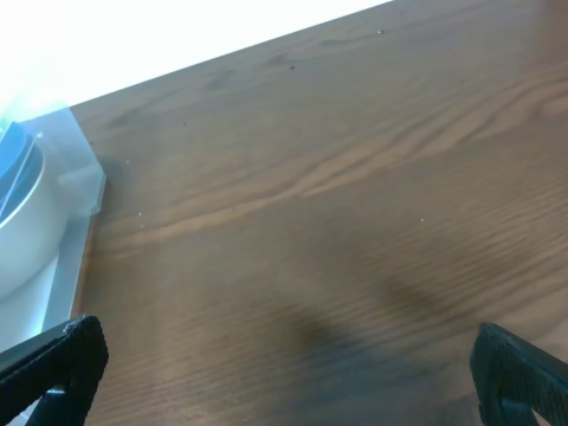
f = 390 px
> In this picture, how far from the camera is the spot at column 265, row 199?
Approximately 33.6 cm.
> Quick one: depth of the spot at column 63, row 379?
Approximately 8.1 cm.
> how far away is the spot at column 63, row 379 from the spot at column 566, row 321
Approximately 23.9 cm.
> Say whether the spot at column 366, row 344 is located less than 9 cm from the camera that shot this. Answer yes or no.
No.
> checking depth order, the spot at column 187, row 52 or the spot at column 566, row 321 nearer the camera?
The spot at column 566, row 321.
> The spot at column 23, row 262 or the spot at column 129, row 21, farther from camera?
The spot at column 129, row 21.
> Using depth, how far is the spot at column 129, row 21 from the spot at column 366, row 344?
Approximately 52.0 cm.
